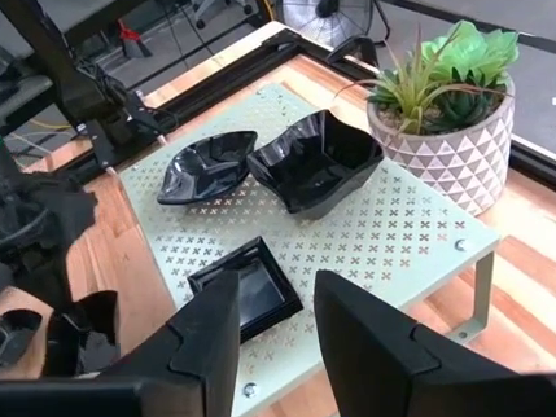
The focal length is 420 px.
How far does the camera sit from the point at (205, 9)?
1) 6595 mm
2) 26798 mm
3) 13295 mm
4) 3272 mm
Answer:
4
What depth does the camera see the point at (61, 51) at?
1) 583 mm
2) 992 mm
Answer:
1
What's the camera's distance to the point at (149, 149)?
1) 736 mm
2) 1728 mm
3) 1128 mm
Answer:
1
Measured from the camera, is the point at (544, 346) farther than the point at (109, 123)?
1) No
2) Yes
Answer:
1
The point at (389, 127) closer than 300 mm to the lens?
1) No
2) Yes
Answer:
1
